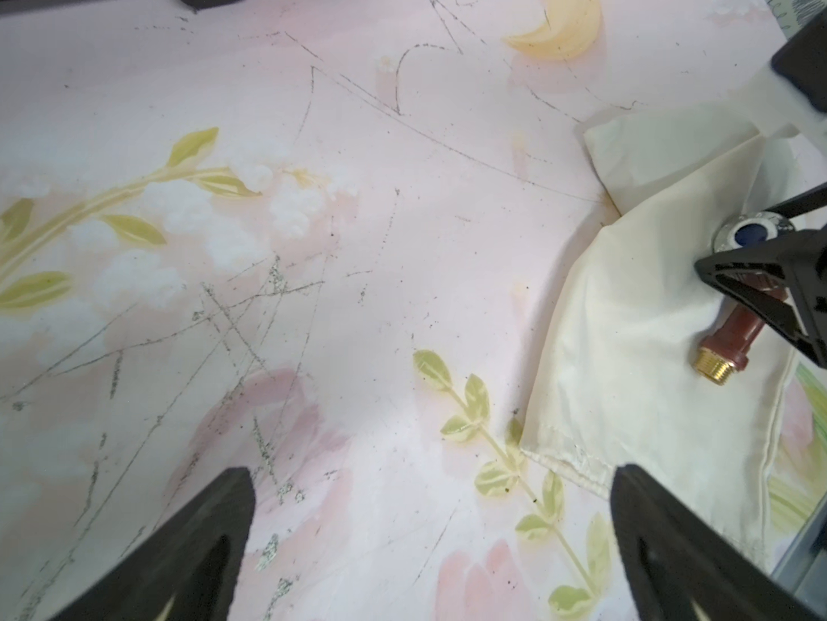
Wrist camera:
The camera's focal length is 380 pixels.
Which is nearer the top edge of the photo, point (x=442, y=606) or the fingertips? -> The fingertips are nearer the top of the photo than point (x=442, y=606).
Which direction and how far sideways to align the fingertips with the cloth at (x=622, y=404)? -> Around 0.12 meters to the right.
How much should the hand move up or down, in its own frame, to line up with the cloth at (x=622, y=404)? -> Move 0.10 meters down.
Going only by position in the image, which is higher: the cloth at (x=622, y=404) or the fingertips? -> The cloth at (x=622, y=404) is higher in the image.
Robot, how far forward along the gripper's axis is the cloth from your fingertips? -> About 0.12 meters along the axis.
